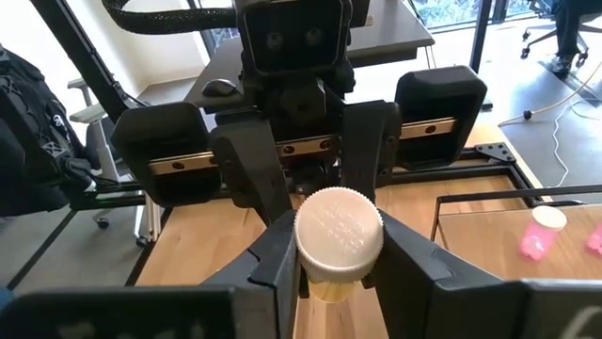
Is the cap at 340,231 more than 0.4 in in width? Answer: Yep
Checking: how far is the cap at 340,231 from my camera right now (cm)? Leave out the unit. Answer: 9
